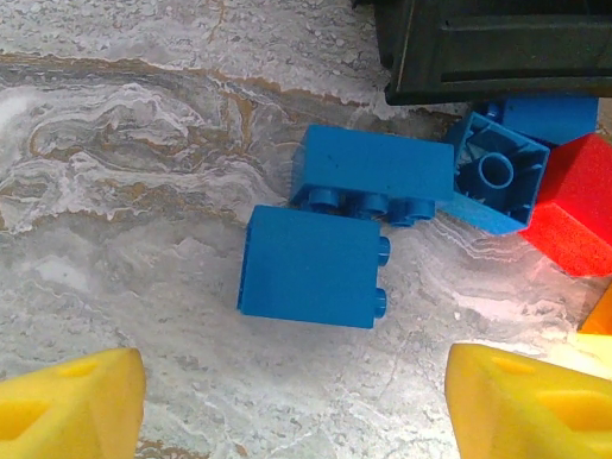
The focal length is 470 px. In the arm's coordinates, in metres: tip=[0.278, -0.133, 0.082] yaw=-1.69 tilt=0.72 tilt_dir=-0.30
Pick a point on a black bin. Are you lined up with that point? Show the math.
Black bin: pixel (498, 2)
Where the gripper would land if lowered vertically: (260, 351)
Offset right in the image ≈ 0.100 m
Offset up in the image ≈ 0.143 m
Image right, in the arm's axes = (cos(yaw), sin(yaw)) = (cos(-1.69), sin(-1.69)) = (-0.119, -0.993)
Image up, in the arm's axes = (-sin(yaw), cos(yaw)) = (0.993, -0.119)
Move = offset right · image right + offset up · image up = 0.100 · (-0.119, -0.993) + 0.143 · (0.993, -0.119) = (0.130, -0.116) m
Goal = tip + move = (0.278, -0.133) + (0.130, -0.116) = (0.408, -0.249) m
Length of the move = √(0.130² + (-0.116)²) = 0.174 m
Lined up (within 0.02 m)? 0.174 ≥ 0.02, so no
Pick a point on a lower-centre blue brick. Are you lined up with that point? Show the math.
Lower-centre blue brick: pixel (310, 264)
Where the gripper would land if lowered vertically: (260, 351)
Offset right in the image ≈ 0.011 m
Offset up in the image ≈ 0.025 m
Image right, in the arm's axes = (cos(yaw), sin(yaw)) = (cos(-1.69), sin(-1.69)) = (-0.119, -0.993)
Image up, in the arm's axes = (-sin(yaw), cos(yaw)) = (0.993, -0.119)
Move = offset right · image right + offset up · image up = 0.011 · (-0.119, -0.993) + 0.025 · (0.993, -0.119) = (0.024, -0.014) m
Goal = tip + move = (0.278, -0.133) + (0.024, -0.014) = (0.302, -0.147) m
Length of the move = √(0.024² + (-0.014)²) = 0.028 m
Lined up (within 0.02 m)? 0.028 ≥ 0.02, so no
